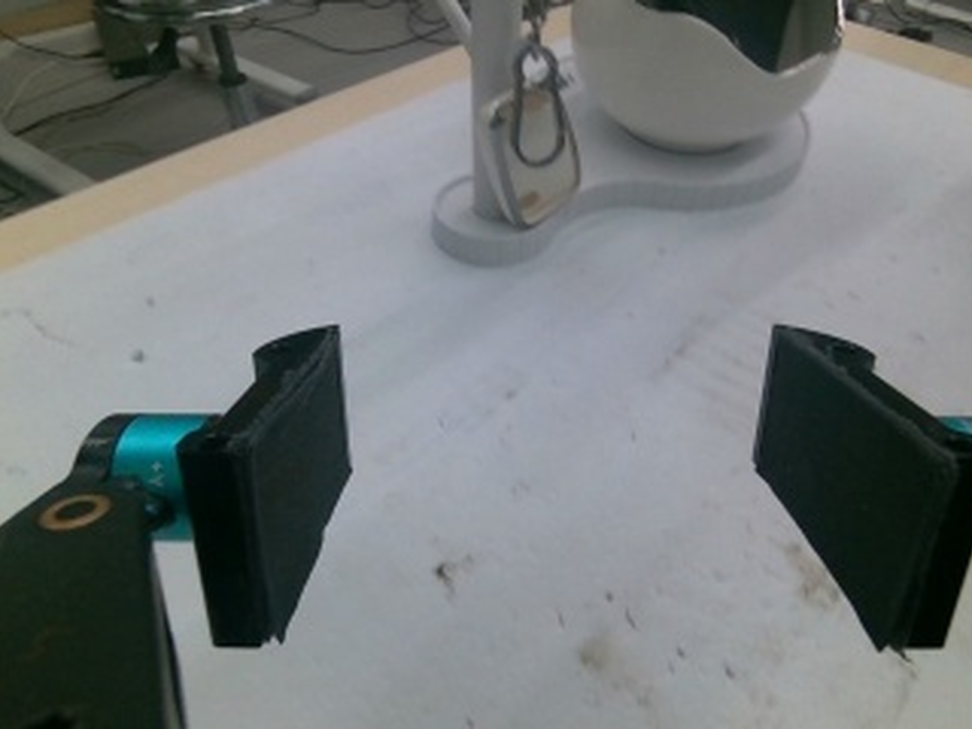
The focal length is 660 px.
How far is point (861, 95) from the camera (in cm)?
43.5
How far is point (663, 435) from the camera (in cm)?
24.3
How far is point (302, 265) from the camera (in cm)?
30.2
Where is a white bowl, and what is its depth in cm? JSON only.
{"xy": [697, 98], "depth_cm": 30.7}
